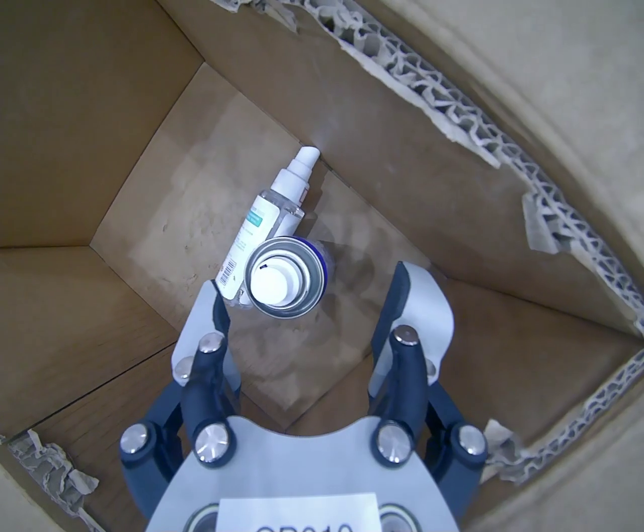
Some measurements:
### Give the depth of the point at [358, 496] relative to the camera. Use inches. A rough figure will do. Just the number.
2

### How long would a straight line from the point at [439, 314] to the point at [352, 451] be (inches)? A rough figure will do. Just the number.
2

### Does the point at [439, 314] lie beyond 7in of the camera? True or false?
false

### what's the real distance the point at [433, 337] to the point at [358, 496]
Use inches. A rough figure will do. Just the number.
2

### Range to the point at [433, 337] (inches)? A rough figure will do. Just the number.
3

### What is the depth value of the point at [152, 445] (inches)? A rough figure will do. Just the number.
3

### At what distance from the camera does the point at [290, 504] appear (inches)? A rough figure will do. Just the number.
2

### Distance of the point at [352, 451] from the lens (inches)? A rough figure will do. Just the number.
2

